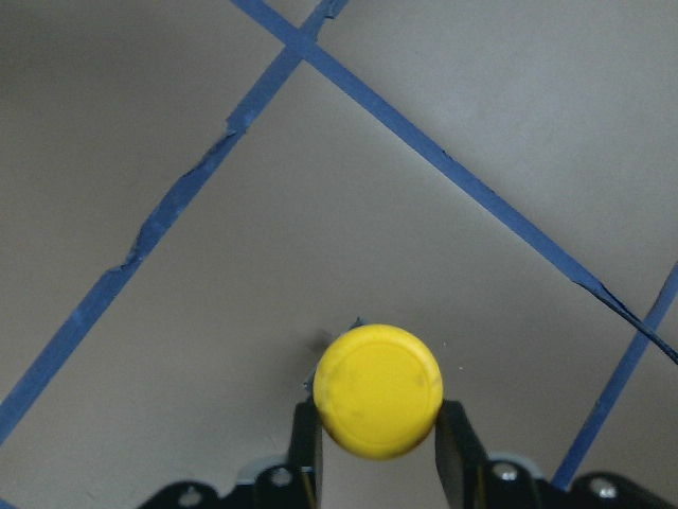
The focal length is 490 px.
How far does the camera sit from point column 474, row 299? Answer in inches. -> 9.6
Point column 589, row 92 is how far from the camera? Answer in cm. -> 26.1
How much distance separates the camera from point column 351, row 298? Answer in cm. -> 23.1
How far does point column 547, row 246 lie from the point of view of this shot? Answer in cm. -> 25.4
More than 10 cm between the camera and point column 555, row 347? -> Yes
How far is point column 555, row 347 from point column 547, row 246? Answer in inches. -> 2.1
